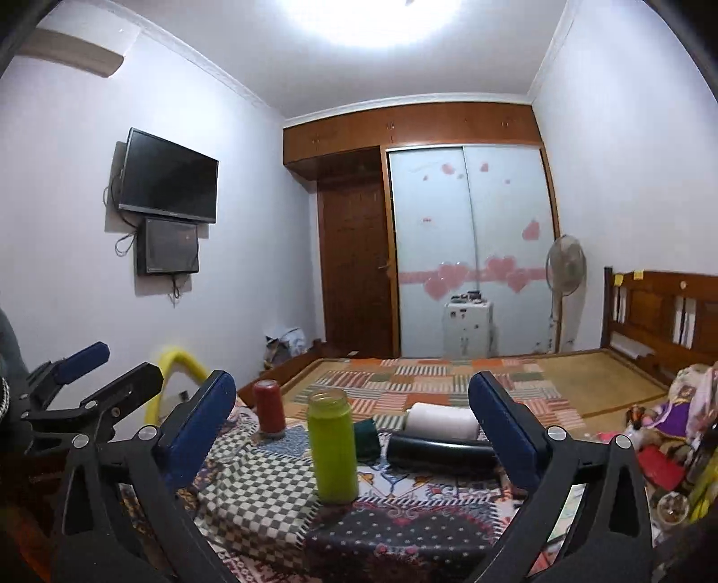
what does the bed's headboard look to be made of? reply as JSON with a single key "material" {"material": "wood"}
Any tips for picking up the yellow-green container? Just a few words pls Grip its sides gently, keep upright
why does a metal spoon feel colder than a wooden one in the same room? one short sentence Metal conducts heat away from your hand faster than wood does.
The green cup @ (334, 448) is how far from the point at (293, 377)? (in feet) ~3.6 ft
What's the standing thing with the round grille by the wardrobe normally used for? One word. Cooling
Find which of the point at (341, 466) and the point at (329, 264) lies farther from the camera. The more distant is the point at (329, 264).
